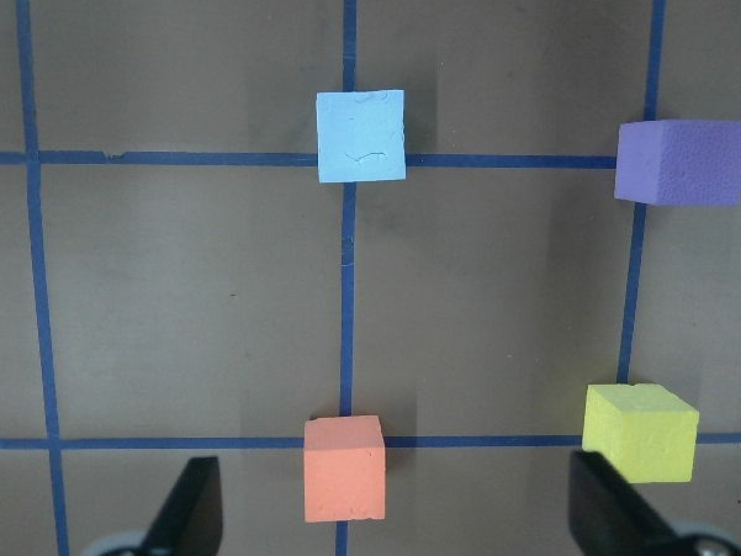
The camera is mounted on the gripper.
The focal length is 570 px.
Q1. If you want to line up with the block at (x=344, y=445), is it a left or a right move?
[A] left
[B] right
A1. [A] left

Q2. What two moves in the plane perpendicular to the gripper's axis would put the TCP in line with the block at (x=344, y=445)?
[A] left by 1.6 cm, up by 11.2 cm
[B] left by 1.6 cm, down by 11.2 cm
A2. [B] left by 1.6 cm, down by 11.2 cm

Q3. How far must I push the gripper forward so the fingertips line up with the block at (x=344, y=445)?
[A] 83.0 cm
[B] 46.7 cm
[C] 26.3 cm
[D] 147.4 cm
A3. [C] 26.3 cm

